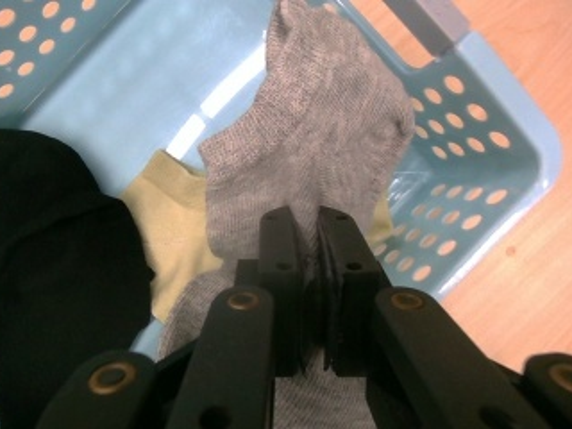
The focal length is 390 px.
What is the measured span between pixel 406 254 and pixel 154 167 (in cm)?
13.9

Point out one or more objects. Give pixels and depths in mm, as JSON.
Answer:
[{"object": "black sock", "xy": [40, 242], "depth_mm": 185}, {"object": "basket", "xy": [496, 152], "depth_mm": 172}, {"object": "grey sock", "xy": [315, 134], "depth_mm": 119}, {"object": "yellow sock", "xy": [161, 218], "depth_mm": 210}]

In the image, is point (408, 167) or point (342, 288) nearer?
point (342, 288)

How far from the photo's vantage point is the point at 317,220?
0.115m

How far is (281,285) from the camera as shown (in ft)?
0.261

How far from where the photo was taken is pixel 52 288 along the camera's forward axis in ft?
0.626

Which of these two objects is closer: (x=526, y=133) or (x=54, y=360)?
(x=526, y=133)

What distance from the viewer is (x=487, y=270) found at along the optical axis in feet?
0.806

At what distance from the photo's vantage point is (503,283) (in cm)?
24.8

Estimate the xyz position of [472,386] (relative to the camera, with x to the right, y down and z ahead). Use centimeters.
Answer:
(2.5, 2.3, 5.3)

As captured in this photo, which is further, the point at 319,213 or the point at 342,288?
the point at 319,213

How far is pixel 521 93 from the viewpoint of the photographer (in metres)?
0.150

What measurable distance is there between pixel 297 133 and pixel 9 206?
0.171 metres

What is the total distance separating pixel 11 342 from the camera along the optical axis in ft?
0.625

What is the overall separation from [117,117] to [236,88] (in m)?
0.068

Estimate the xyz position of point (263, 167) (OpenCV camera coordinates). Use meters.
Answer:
(-0.007, -0.014, 0.116)

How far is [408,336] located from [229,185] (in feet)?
0.232

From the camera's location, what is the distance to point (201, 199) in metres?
0.212
